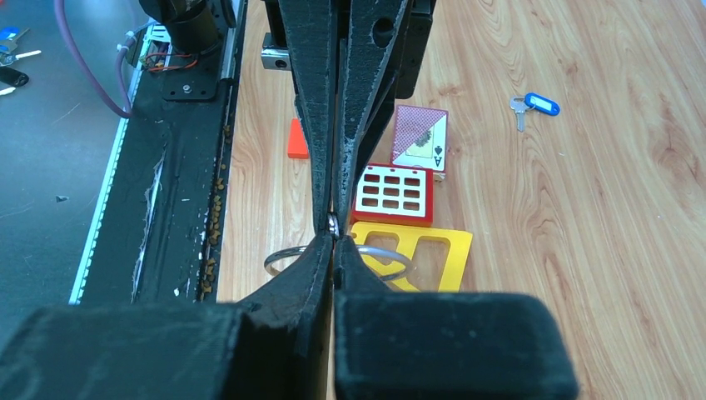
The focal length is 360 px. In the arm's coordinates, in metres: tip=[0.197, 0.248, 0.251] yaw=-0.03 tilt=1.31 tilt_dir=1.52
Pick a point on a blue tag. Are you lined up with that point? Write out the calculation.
Blue tag: at (540, 103)
Spot straight below the gripper: (332, 313)
Offset right in the image ≈ 0.267 m
Offset up in the image ≈ 0.261 m
Image right, in the arm's axes = (cos(yaw), sin(yaw)) = (cos(-0.03), sin(-0.03)) = (1.000, -0.030)
Image up, in the arm's axes = (-sin(yaw), cos(yaw)) = (0.030, 1.000)
Move = offset right × image right + offset up × image up = 0.267 × (1.000, -0.030) + 0.261 × (0.030, 1.000) = (0.275, 0.253) m
Goal = tip + move = (0.197, 0.248) + (0.275, 0.253) = (0.472, 0.501) m
Distance to move = √(0.275² + 0.253²) = 0.374 m
Lined up (within 0.02 m)? 0.374 ≥ 0.02, so no
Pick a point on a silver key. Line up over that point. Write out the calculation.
Silver key: at (518, 106)
Spot straight below the gripper: (332, 313)
Offset right in the image ≈ 0.240 m
Offset up in the image ≈ 0.260 m
Image right, in the arm's axes = (cos(yaw), sin(yaw)) = (cos(-0.03), sin(-0.03)) = (1.000, -0.030)
Image up, in the arm's axes = (-sin(yaw), cos(yaw)) = (0.030, 1.000)
Move = offset right × image right + offset up × image up = 0.240 × (1.000, -0.030) + 0.260 × (0.030, 1.000) = (0.248, 0.253) m
Goal = tip + move = (0.197, 0.248) + (0.248, 0.253) = (0.445, 0.501) m
Distance to move = √(0.248² + 0.253²) = 0.354 m
Lined up before the move (within 0.02 m)? 0.354 ≥ 0.02, so no
